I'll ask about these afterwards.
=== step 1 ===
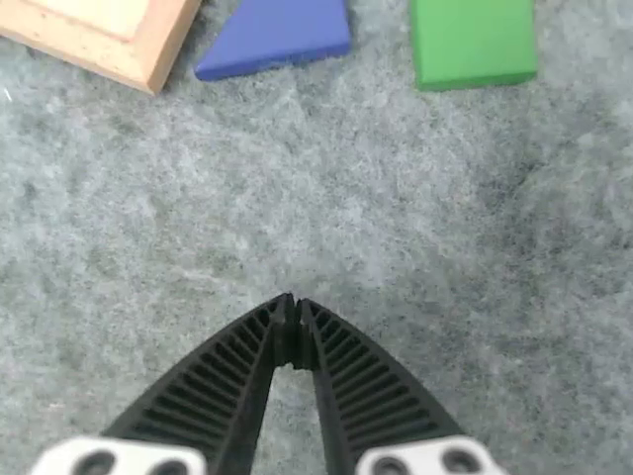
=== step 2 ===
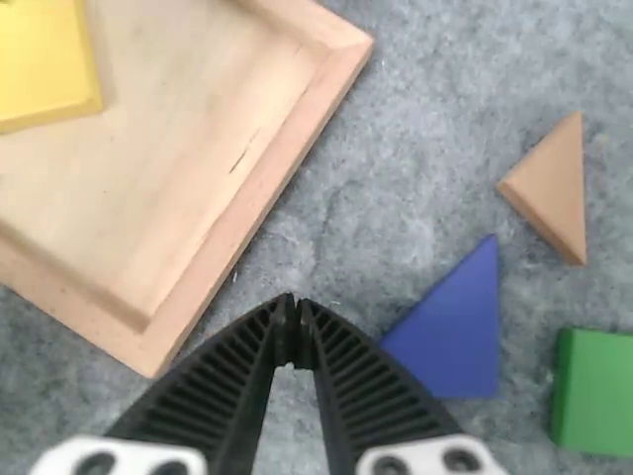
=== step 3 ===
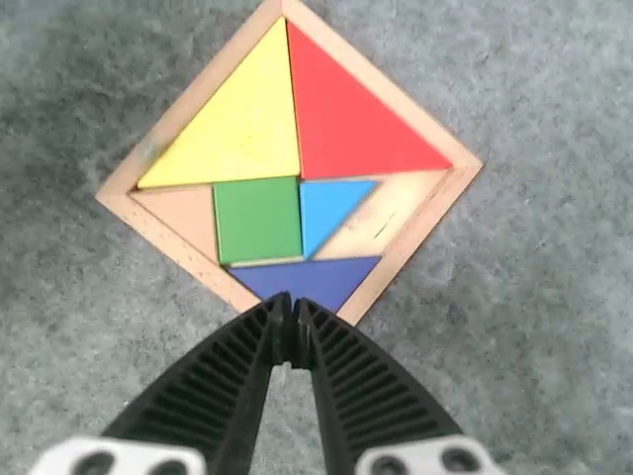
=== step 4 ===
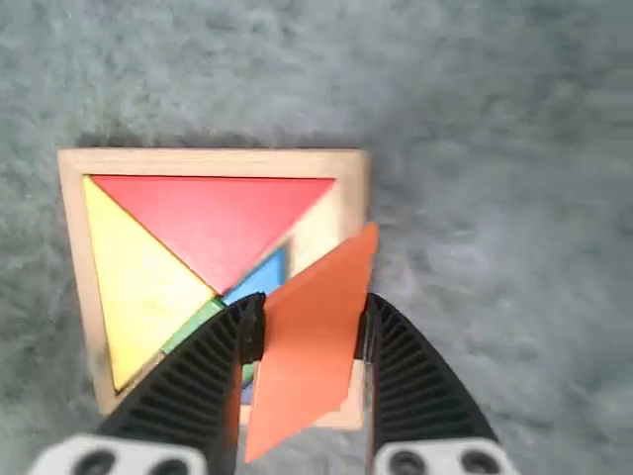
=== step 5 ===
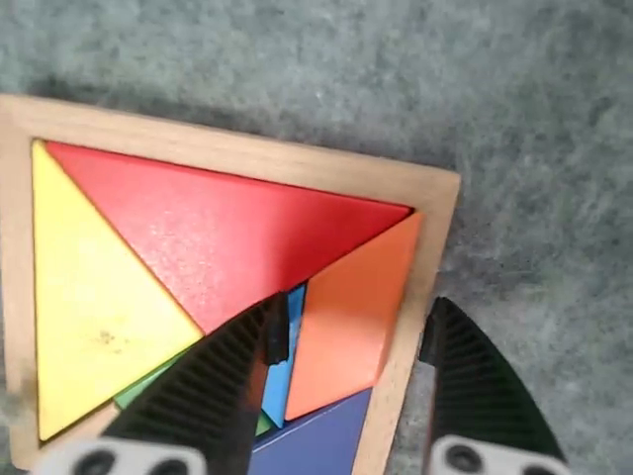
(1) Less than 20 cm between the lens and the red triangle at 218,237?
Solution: Yes.
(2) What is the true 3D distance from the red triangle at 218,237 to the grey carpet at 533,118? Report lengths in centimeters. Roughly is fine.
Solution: Going straight from the red triangle at 218,237 to the grey carpet at 533,118 covers 9 cm.
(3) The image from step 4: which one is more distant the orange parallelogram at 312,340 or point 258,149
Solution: For the orange parallelogram at 312,340 versus point 258,149, the deeper object is point 258,149.
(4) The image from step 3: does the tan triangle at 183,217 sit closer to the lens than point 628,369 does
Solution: Yes.
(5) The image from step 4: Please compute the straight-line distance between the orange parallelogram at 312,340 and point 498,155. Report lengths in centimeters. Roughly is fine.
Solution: The actual distance between the orange parallelogram at 312,340 and point 498,155 is close to 11 cm.
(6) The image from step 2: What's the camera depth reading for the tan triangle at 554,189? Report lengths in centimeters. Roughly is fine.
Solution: From the lens, the tan triangle at 554,189 is about 14 cm away.
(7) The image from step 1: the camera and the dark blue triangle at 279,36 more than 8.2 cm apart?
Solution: Yes.
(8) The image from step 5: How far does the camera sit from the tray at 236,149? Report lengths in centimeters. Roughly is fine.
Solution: The tray at 236,149 has a depth from the camera of 12 cm.
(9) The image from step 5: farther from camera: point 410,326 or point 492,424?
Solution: Between point 492,424 and point 410,326, the one that lies farther from the camera is point 410,326.
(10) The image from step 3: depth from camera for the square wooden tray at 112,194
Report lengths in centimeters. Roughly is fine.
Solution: In camera coordinates, the square wooden tray at 112,194 has a depth of 19 cm.
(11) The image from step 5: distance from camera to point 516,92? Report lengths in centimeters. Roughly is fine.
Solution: The distance from the camera to point 516,92 is 12 cm.
